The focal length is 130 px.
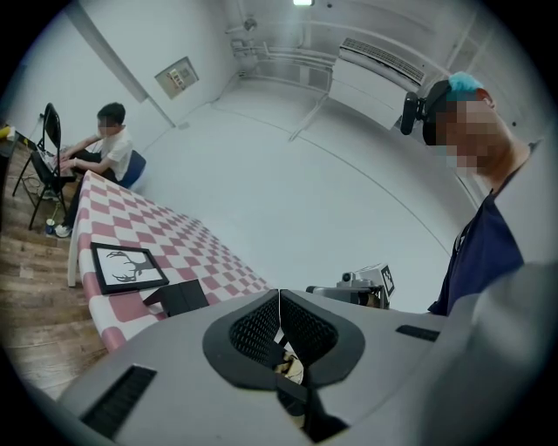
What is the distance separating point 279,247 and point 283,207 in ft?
1.13

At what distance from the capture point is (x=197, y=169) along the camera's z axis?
131.8cm

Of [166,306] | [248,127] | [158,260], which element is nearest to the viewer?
[166,306]

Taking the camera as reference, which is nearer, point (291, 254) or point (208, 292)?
point (208, 292)

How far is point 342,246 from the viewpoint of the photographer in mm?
1016

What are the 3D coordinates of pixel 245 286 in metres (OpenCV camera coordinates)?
(-0.187, 0.357, 0.692)

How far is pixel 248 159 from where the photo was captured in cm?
127.4

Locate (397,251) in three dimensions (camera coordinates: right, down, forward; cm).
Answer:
(108.8, 25.8, 95.4)

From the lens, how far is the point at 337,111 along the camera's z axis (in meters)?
1.37

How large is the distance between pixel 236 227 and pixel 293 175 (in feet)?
2.32

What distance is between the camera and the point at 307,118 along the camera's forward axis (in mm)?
1284

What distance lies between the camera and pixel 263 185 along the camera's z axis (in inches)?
46.95

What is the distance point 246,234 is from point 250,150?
91.3cm

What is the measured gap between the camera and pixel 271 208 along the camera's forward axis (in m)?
1.14

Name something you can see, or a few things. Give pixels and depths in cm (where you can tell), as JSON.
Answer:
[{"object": "telephone", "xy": [179, 296], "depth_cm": 22.0}, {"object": "person", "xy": [105, 144]}]

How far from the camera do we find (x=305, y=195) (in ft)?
3.72

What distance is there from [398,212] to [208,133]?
2409 millimetres

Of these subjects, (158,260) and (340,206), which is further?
(340,206)
